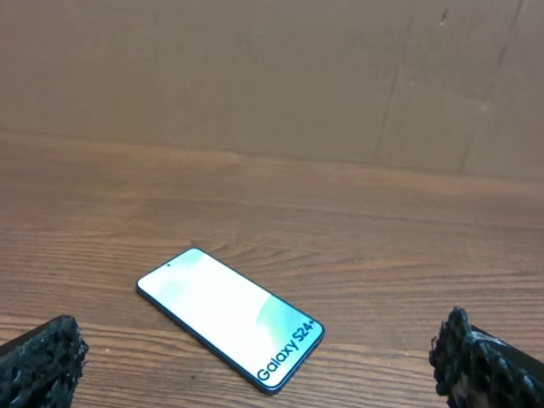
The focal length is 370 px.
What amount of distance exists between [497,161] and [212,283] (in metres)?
0.534

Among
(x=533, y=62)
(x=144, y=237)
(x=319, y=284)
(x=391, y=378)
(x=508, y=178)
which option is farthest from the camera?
(x=508, y=178)

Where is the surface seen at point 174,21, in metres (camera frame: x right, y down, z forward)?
(-0.141, -0.264, 0.536)

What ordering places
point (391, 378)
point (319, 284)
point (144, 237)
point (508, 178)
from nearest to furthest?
point (391, 378), point (319, 284), point (144, 237), point (508, 178)

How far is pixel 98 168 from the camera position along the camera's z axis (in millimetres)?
532

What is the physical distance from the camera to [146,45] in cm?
55.3

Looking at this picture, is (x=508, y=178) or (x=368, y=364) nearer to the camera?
(x=368, y=364)

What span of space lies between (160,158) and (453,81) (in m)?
0.462

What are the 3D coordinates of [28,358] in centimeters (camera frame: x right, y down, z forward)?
(-5.0, 3.1, 7.4)

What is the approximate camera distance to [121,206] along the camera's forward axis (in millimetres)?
451

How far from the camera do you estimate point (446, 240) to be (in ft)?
1.467

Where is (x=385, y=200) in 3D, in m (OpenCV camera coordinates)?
(0.158, -0.005, 0.522)

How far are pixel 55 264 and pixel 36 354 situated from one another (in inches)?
12.52

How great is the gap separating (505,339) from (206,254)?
0.908 feet

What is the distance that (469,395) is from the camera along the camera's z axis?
0.278ft

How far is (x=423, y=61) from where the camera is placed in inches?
21.71

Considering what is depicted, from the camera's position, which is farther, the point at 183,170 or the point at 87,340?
the point at 183,170

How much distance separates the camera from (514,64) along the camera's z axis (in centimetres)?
54.9

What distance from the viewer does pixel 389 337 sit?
1.018 ft

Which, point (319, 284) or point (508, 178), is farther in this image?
point (508, 178)

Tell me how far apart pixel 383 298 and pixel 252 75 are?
383 millimetres

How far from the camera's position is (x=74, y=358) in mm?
92

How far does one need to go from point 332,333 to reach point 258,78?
0.403m
